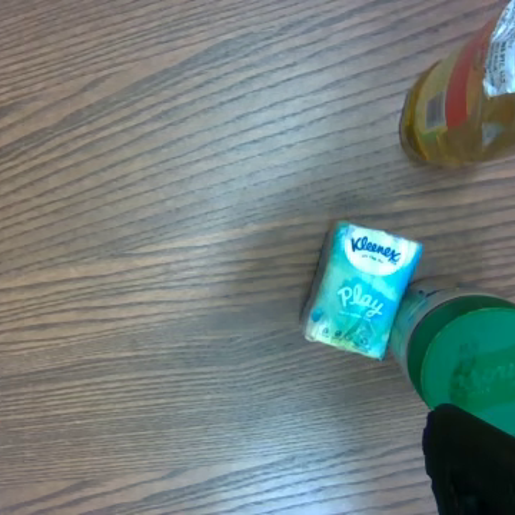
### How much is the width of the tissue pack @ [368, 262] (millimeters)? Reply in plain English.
The width of the tissue pack @ [368, 262] is 49mm.

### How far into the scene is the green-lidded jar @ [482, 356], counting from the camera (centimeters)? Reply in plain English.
Seen from the camera, the green-lidded jar @ [482, 356] lies at a depth of 21.4cm.

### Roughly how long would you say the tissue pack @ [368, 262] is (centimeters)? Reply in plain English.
In real life, the tissue pack @ [368, 262] is about 7.3cm long.

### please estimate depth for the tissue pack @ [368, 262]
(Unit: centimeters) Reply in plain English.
The estimated depth of the tissue pack @ [368, 262] from the camera is 26.6cm.

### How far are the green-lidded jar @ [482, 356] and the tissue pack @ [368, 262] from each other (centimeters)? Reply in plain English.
The green-lidded jar @ [482, 356] and the tissue pack @ [368, 262] sit about 7.6cm from each other.

